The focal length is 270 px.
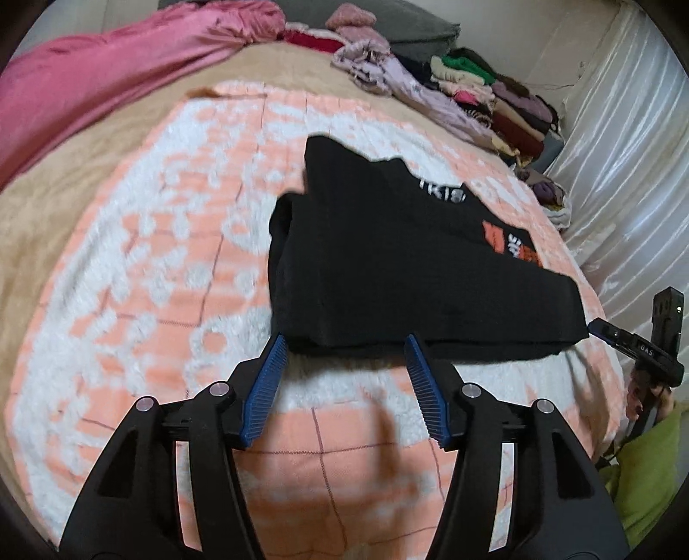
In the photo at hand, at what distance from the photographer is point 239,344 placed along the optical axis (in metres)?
0.148

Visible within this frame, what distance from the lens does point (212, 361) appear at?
136 mm

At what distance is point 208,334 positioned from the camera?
0.145 meters

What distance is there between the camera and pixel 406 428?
0.490ft

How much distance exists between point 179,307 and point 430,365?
151 millimetres

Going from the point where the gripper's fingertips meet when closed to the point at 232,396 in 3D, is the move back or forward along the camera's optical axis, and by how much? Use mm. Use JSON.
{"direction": "back", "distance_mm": 60}

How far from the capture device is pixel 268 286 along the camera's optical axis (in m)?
0.177

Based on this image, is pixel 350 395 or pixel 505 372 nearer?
pixel 350 395

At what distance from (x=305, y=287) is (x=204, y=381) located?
0.264 feet

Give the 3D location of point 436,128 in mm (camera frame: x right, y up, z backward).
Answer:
(278, 439, -678)

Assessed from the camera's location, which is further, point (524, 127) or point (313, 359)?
point (524, 127)

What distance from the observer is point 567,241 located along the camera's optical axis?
3.947 ft

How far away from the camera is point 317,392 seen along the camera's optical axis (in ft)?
0.487

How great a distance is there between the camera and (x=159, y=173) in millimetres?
206

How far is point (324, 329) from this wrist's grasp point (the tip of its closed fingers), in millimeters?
15

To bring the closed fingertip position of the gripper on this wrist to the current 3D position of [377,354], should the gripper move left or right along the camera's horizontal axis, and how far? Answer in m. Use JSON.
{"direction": "right", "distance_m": 0.022}

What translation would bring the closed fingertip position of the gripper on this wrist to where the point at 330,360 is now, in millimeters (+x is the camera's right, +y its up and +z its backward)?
(-9, -21, -36)

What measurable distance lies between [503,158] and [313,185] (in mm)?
1832

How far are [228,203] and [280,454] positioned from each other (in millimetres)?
196

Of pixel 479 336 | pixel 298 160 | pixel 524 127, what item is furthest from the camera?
pixel 524 127

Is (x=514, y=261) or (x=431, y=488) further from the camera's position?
(x=514, y=261)

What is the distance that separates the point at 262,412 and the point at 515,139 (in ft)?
6.745

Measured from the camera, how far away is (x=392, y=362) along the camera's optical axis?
0.596ft

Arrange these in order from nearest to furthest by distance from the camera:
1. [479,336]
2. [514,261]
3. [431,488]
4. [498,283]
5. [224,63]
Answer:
[431,488] < [479,336] < [498,283] < [514,261] < [224,63]

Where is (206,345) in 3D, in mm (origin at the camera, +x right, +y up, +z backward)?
(-82, -43, -140)

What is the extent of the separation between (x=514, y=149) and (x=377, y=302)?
1.964 meters

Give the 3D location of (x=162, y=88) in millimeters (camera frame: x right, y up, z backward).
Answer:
(-376, 385, -347)
